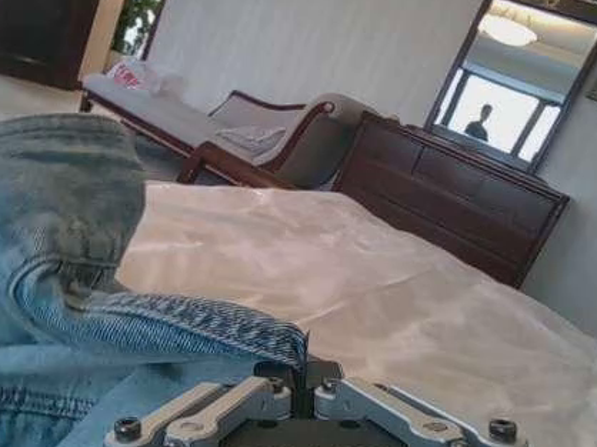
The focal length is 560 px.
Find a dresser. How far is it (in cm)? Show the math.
Pixel: (484, 210)
Edges: (352, 144), (543, 242)
Apparent span = sqrt((543 - 352)**2 + (242 - 144)**2) = 215 px
Actual span ~ 112.6 cm
Distance from the camera = focal length * actual span / apparent span = 560 * 112.6 / 215 = 293.3 cm
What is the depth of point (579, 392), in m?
0.94
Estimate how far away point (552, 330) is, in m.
1.25
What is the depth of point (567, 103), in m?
3.04
